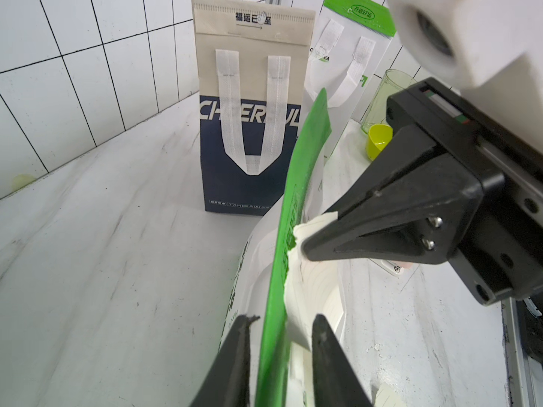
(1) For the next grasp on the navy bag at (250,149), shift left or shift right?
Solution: left
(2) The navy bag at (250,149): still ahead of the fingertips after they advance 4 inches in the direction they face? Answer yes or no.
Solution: yes
